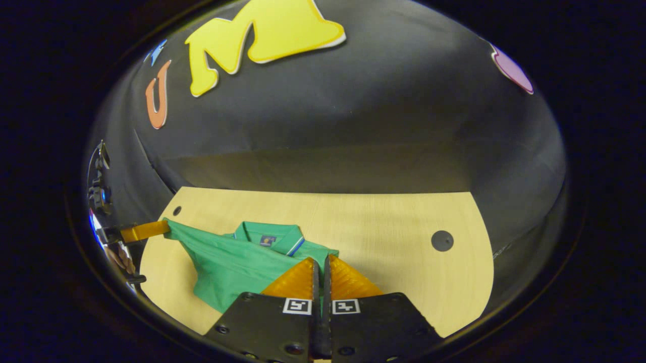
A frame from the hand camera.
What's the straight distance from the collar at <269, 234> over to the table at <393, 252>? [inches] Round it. approximately 10 in
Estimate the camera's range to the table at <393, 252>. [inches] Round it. approximately 10 in
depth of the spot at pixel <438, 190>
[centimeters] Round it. approximately 33 cm
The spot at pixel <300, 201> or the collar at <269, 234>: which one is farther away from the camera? the spot at pixel <300, 201>
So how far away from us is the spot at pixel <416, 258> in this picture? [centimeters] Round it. approximately 24 cm
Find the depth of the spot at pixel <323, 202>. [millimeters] approximately 392 mm
